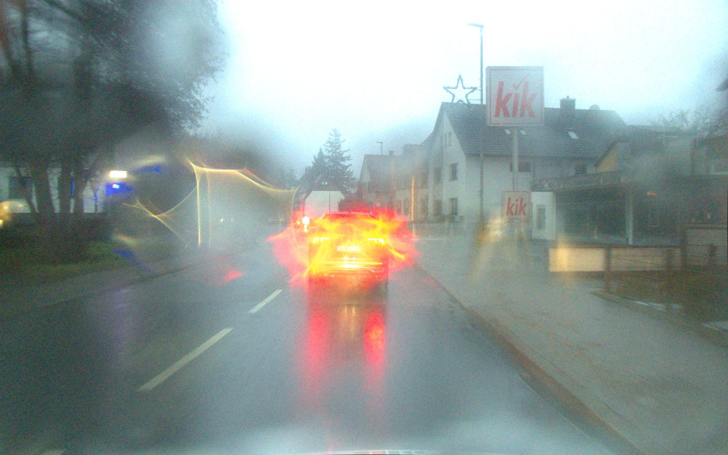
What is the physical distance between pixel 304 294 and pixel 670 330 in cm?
701

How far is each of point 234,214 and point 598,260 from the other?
50165 mm

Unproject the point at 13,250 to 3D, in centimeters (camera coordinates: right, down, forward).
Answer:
(-1327, 93, 2281)

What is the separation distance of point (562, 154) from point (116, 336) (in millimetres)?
47035

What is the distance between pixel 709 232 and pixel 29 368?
16147mm

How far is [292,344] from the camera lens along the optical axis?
735 centimetres

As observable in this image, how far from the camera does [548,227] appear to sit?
38.9m

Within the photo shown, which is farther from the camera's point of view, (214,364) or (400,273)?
(400,273)

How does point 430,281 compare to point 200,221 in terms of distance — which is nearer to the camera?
point 430,281

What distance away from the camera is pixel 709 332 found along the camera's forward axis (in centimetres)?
732

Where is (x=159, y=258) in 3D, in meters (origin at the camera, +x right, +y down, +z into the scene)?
(-7.44, 1.15, 21.69)

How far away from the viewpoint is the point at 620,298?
33.5 ft

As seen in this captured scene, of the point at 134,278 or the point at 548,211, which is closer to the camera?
the point at 134,278

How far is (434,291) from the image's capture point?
43.3 feet

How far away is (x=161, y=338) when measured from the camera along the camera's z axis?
25.0ft

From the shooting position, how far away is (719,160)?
23310 mm

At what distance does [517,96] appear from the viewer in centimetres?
2166

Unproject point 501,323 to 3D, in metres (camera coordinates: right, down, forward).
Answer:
(1.82, 1.31, 8.44)

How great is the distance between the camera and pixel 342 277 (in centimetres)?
1277

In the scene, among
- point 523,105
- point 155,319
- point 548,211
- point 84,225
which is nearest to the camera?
point 155,319

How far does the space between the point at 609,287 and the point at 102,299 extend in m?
9.71

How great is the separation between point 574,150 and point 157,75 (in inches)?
1702

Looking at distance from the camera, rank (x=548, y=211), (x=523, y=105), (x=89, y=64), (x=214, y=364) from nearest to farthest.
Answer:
1. (x=214, y=364)
2. (x=89, y=64)
3. (x=523, y=105)
4. (x=548, y=211)
